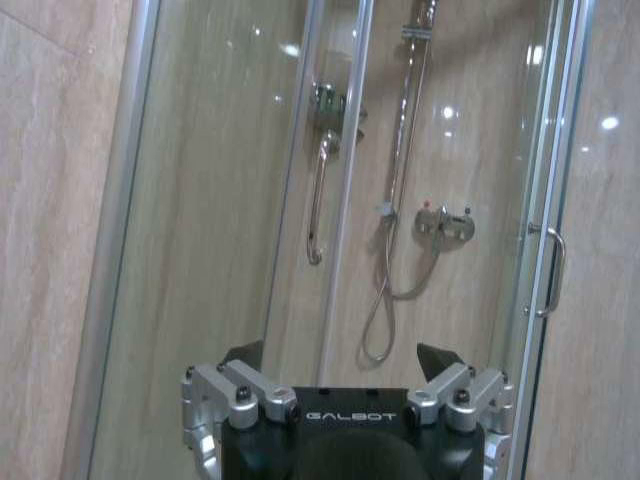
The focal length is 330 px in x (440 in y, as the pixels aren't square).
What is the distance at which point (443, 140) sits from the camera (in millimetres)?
1255

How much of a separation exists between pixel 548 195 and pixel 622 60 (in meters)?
0.66

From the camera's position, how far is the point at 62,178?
57.2cm

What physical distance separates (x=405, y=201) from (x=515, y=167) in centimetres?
39.0

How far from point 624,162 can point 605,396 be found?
56.0cm

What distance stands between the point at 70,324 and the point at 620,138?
60.68 inches

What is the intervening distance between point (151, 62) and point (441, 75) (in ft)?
3.39

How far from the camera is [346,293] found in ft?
4.36

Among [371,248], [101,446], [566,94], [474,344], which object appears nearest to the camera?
[101,446]

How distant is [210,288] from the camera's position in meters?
0.91

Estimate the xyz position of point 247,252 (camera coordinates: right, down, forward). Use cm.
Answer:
(-25.4, 2.8, 108.1)

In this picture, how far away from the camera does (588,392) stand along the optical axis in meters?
1.04

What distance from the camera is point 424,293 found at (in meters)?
1.23

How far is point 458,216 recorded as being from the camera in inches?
46.58

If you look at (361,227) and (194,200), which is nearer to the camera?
(194,200)

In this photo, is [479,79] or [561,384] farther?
[479,79]

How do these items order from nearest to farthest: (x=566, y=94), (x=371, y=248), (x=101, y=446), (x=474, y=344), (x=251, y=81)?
(x=101, y=446) < (x=566, y=94) < (x=251, y=81) < (x=474, y=344) < (x=371, y=248)

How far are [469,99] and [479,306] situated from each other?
579 mm

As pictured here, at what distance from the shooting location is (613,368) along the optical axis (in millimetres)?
1021

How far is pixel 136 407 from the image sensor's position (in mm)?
718

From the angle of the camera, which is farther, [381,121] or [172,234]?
[381,121]

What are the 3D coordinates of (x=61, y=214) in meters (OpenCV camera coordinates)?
(-0.465, -0.035, 0.577)

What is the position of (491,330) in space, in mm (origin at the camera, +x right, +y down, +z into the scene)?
(585, 236, 1147)
